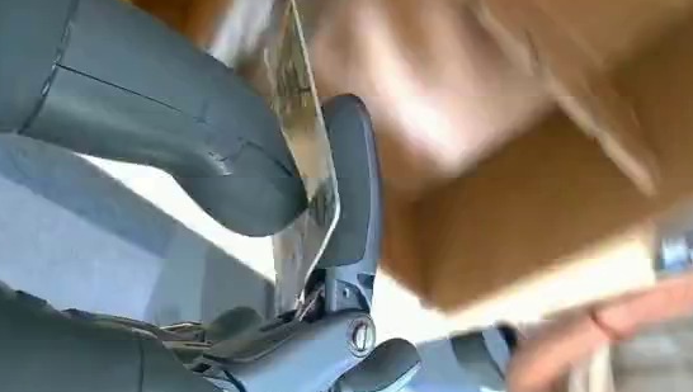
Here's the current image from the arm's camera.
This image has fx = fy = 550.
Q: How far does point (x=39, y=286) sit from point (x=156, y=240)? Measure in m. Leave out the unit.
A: 0.57
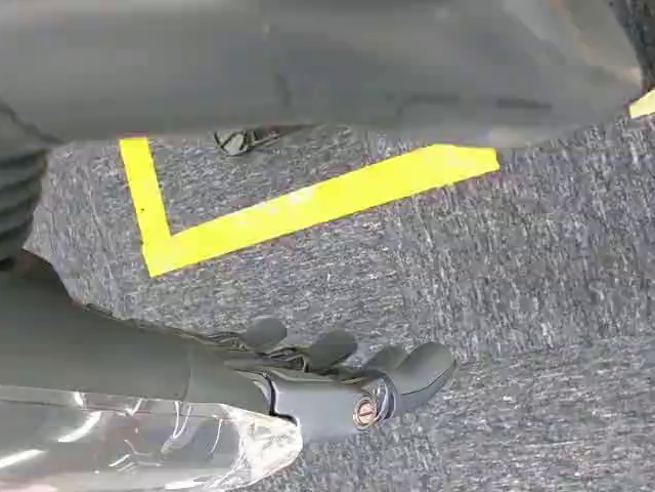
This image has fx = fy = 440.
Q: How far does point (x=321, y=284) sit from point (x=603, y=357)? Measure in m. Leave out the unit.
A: 0.42
